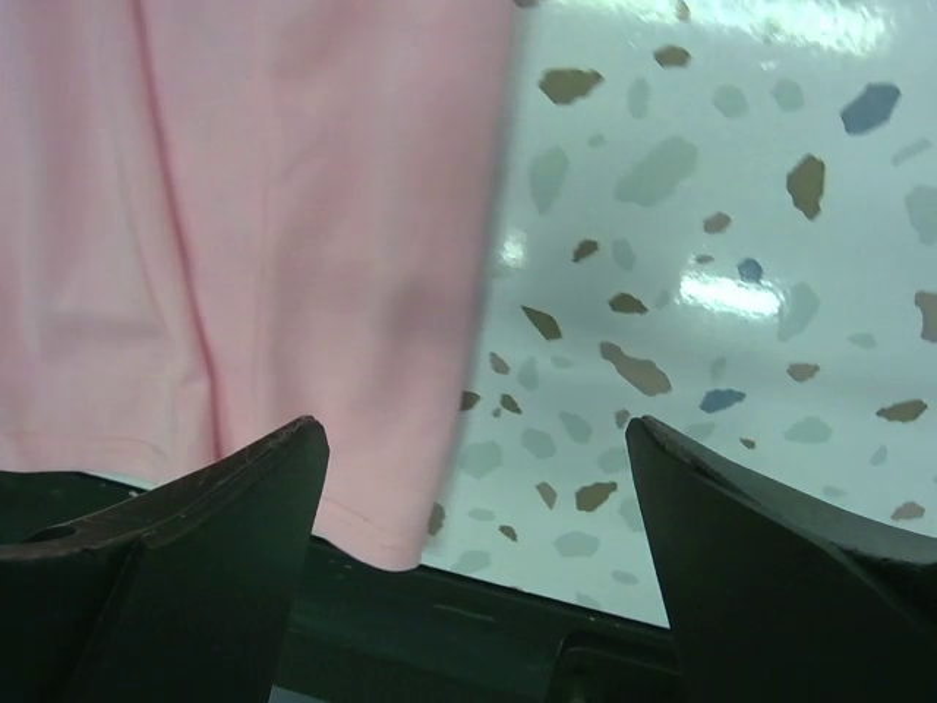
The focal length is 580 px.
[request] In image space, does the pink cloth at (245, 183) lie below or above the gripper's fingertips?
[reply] above
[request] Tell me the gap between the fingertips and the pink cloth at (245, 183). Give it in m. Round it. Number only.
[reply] 0.14
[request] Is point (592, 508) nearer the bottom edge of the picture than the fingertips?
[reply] yes
